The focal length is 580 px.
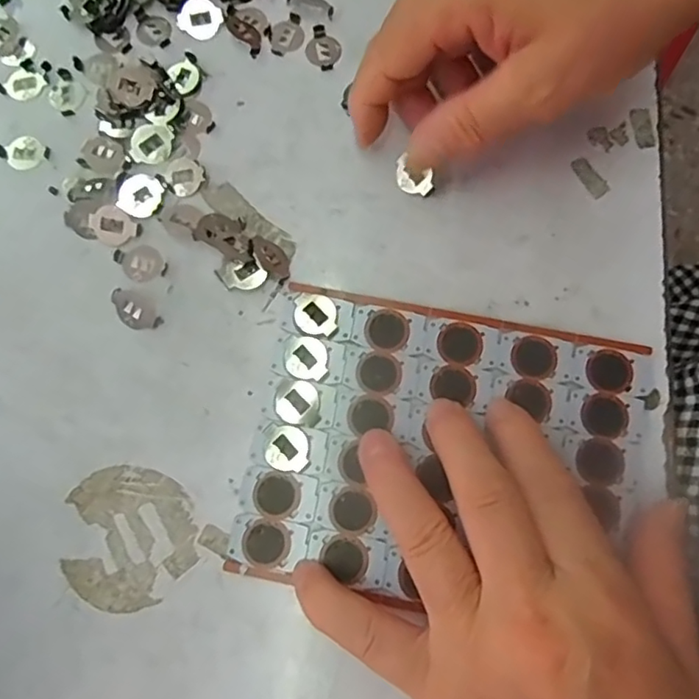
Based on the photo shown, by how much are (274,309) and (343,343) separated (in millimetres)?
33

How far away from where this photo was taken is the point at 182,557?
0.221 metres

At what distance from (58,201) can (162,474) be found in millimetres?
129

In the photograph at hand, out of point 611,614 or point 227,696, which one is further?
point 227,696

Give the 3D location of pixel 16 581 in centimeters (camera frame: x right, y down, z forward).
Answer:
(-12.6, 8.8, 21.8)

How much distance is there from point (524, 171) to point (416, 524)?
0.530 ft

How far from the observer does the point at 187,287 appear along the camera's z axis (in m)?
0.245

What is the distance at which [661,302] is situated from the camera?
0.241 m

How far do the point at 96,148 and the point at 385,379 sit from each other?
16.5 centimetres

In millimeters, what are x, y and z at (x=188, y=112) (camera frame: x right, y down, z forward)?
(-73, -108, 262)

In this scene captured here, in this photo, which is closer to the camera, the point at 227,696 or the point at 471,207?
the point at 227,696

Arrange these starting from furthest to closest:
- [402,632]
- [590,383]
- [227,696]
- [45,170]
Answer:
[45,170] > [590,383] > [227,696] > [402,632]

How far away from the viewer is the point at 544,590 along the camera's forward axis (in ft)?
0.557

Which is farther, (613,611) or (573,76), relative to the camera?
(573,76)

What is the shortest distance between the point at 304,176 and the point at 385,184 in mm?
37

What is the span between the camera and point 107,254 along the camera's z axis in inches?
9.72

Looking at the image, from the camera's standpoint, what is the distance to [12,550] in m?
0.222

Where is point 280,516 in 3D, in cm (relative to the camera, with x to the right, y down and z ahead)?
(-2.6, 6.4, 22.2)

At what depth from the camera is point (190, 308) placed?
0.799 feet

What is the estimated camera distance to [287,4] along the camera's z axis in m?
0.274

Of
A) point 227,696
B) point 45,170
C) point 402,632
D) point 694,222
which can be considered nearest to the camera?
point 402,632

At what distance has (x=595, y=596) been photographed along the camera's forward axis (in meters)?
0.167

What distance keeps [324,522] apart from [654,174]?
0.680 feet
